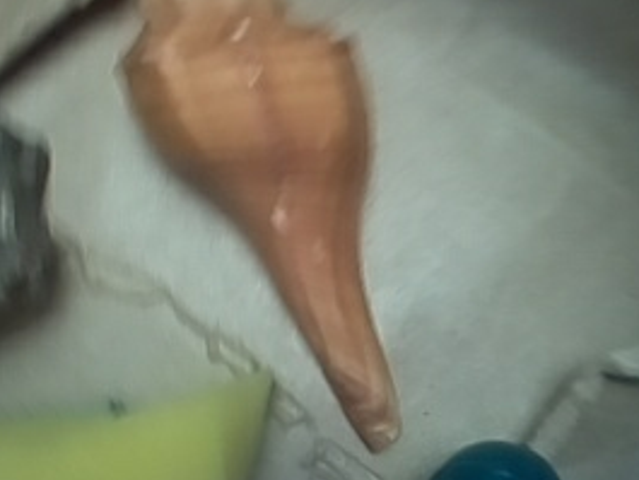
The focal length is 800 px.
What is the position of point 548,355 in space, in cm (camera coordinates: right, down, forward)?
(3.7, 1.9, 12.9)

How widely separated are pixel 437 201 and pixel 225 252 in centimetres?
3.6

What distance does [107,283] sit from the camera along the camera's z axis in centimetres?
12.6

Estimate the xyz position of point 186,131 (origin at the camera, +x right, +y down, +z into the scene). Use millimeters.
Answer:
(-18, -15, 108)

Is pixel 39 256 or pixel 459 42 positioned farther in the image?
pixel 459 42

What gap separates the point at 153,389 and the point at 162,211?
0.093ft

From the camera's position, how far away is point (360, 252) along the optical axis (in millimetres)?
129

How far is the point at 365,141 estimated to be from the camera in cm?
11.9

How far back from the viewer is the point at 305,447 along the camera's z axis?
0.12m

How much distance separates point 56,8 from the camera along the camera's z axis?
125 millimetres

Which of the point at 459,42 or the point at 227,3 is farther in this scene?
the point at 459,42

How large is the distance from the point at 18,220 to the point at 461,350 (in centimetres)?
7.0

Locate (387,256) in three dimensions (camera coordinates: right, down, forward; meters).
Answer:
(0.011, 0.003, 0.130)

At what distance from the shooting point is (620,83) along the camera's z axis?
133 mm

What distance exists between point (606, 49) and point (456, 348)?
0.06 m

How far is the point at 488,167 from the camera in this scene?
0.436 feet

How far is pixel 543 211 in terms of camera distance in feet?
0.43

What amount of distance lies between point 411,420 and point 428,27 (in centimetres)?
6.6

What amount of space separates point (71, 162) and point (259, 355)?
4.4 cm

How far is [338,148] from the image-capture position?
113mm
